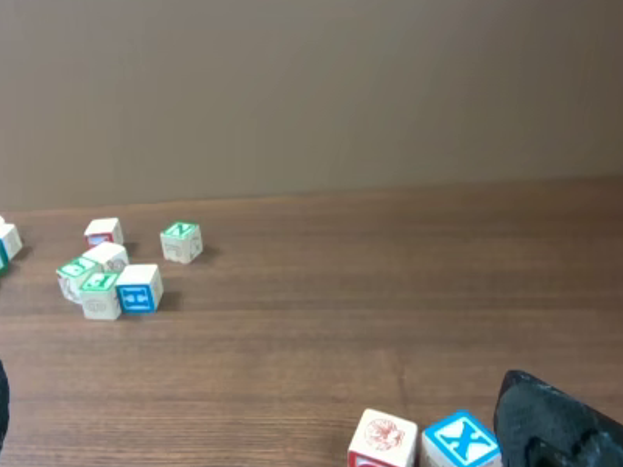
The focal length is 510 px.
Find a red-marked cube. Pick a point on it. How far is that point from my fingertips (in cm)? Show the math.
Where the fingertips would meet: pixel (251, 394), depth ≈ 9.5 cm
Red-marked cube: pixel (382, 449), depth ≈ 26.0 cm
Ahead = object depth − fingertip depth = 26.0 − 9.5 = 16.5 cm
Right of the fingertips ≈ 6.8 cm
Down from the fingertips ≈ 8.9 cm
Straight-line distance = √(ahead² + right² + down²) = √(16.5² + 6.8² + 8.9²) = 19.9 cm
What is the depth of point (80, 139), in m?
0.614
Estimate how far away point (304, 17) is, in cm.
54.0
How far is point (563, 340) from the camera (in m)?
0.358
